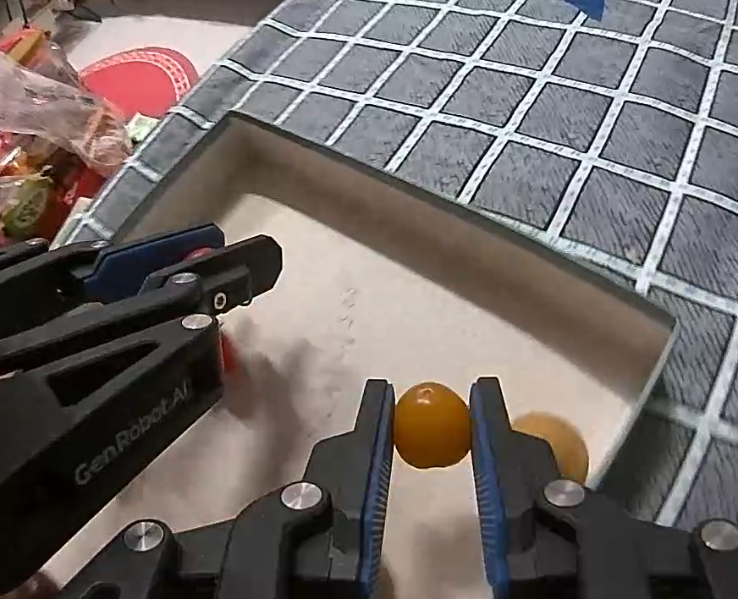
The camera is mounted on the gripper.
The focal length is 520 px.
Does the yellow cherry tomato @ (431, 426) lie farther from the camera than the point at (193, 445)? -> No.
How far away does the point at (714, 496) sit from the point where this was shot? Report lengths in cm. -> About 12.5 centimeters.
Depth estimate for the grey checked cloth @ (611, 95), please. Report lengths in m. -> Roughly 0.204 meters from the viewpoint.
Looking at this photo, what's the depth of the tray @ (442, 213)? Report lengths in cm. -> 17.0 centimeters or so.
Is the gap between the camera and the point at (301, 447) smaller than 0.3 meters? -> Yes.
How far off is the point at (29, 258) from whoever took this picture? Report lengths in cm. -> Depth: 14.7 centimeters.
